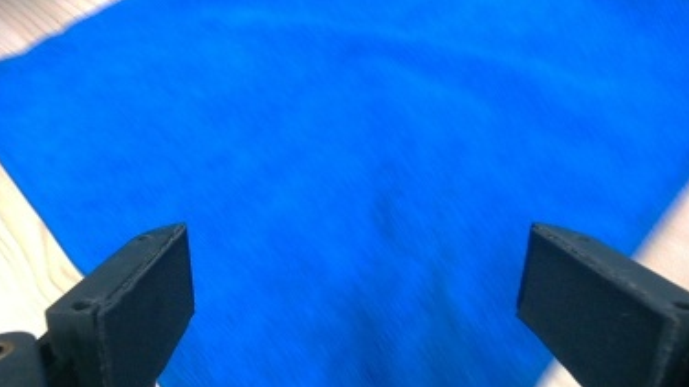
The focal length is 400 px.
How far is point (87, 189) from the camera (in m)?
0.170
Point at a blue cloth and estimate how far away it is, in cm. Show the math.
Pixel: (374, 180)
Edge pixels: (43, 216), (660, 216)
Span in the image = 660 - 43 = 617 px
Real span: about 24.4 cm
Depth = focal length * real span / span in the image = 400 * 24.4 / 617 = 15.8 cm
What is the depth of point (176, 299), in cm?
8.7
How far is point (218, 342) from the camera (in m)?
0.134
